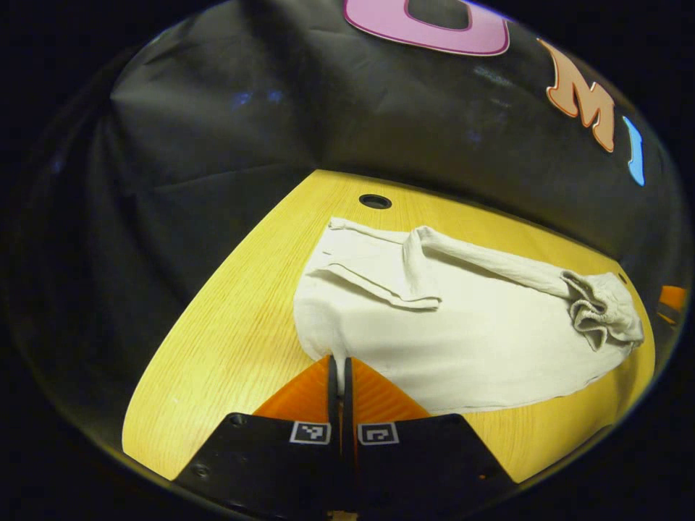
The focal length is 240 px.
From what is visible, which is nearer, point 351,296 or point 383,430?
point 383,430

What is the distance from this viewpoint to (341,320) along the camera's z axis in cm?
18.1

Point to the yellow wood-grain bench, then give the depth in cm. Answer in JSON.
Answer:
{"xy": [222, 347], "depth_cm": 15.0}

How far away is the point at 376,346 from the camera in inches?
6.51

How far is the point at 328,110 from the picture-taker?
32.6 cm

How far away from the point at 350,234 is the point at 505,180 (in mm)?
353

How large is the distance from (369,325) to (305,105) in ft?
1.34

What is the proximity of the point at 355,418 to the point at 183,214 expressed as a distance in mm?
476

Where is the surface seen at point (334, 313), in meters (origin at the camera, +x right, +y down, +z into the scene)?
(-0.010, 0.050, 0.186)

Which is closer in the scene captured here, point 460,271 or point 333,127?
point 460,271

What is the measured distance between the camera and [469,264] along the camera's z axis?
0.25 meters

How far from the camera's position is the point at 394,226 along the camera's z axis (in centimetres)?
31.7

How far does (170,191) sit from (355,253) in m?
0.38

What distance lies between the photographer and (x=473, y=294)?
8.38 inches

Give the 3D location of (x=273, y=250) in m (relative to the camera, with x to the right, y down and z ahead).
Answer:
(-0.083, -0.013, 0.249)

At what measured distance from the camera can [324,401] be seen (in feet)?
0.30

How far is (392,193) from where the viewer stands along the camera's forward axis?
1.311 ft

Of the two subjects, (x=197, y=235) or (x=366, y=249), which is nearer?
(x=366, y=249)
